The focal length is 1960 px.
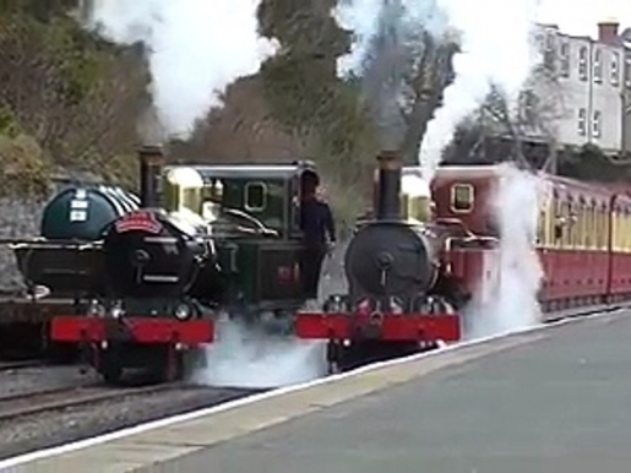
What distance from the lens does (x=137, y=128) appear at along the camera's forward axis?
109ft

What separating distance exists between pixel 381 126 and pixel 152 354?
614 inches

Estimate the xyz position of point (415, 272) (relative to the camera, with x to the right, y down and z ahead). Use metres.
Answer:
(1.23, 0.44, 23.99)

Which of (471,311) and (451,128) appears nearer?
(471,311)

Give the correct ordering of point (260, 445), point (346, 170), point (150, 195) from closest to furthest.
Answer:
point (260, 445)
point (150, 195)
point (346, 170)

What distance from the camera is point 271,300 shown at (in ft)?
82.6

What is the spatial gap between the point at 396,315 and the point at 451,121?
1039 centimetres

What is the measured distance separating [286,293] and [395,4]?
12.2 m

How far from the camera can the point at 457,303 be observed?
27.3 m

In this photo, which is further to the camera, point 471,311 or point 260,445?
point 471,311

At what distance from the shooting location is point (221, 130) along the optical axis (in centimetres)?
3245

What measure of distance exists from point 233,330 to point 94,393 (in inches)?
133

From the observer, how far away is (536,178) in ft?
111

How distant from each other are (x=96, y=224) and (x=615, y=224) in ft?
71.3

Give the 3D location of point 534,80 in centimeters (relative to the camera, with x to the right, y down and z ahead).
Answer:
(542, -386, 4854)

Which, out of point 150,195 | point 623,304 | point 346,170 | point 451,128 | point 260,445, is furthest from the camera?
point 623,304

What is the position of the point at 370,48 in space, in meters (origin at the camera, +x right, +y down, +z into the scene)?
(1.09, -3.71, 38.67)

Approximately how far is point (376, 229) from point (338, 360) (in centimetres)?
169

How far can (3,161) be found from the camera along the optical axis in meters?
33.6

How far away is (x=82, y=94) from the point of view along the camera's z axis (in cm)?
3898

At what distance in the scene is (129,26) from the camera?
96.8ft

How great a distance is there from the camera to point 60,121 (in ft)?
129
